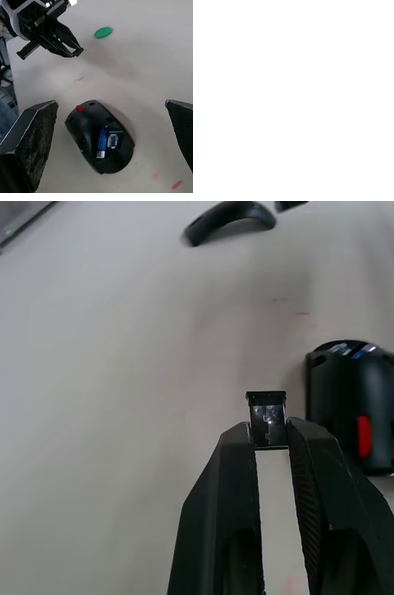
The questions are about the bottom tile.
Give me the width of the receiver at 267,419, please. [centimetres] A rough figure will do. about 1 cm
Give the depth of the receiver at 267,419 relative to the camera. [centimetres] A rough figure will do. about 10 cm
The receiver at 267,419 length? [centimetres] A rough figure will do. about 2 cm
